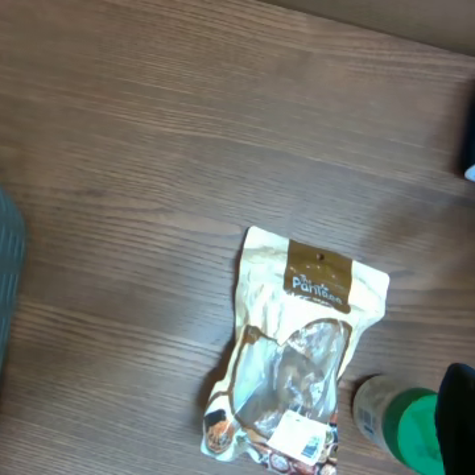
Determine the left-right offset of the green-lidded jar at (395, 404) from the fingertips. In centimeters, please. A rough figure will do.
right: 18

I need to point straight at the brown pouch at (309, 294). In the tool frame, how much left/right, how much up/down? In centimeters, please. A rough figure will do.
right: 12, then down: 16

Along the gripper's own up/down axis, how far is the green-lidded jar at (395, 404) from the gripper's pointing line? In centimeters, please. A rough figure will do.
down: 21

